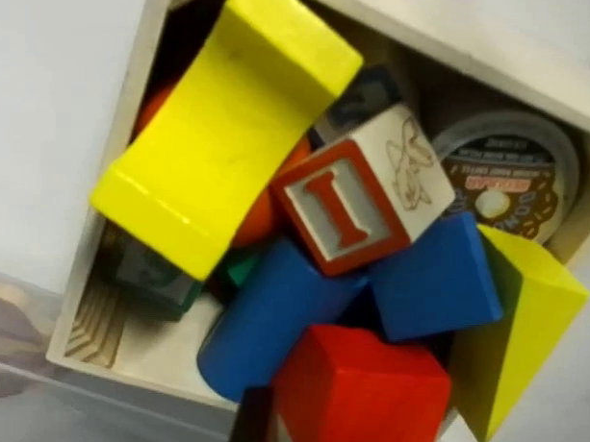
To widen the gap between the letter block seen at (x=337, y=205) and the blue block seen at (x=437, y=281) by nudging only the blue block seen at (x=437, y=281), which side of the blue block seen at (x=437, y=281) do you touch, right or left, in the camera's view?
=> Left
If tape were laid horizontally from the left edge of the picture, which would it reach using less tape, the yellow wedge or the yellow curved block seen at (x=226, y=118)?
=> The yellow curved block
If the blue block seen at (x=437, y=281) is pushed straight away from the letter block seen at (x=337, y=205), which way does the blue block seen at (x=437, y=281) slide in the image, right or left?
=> Right
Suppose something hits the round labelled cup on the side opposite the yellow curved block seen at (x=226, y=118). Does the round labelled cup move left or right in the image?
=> Left
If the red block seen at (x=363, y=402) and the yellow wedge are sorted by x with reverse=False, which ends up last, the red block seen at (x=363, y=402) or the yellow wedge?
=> The yellow wedge
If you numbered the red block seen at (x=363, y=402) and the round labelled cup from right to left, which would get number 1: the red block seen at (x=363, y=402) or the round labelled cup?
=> The round labelled cup
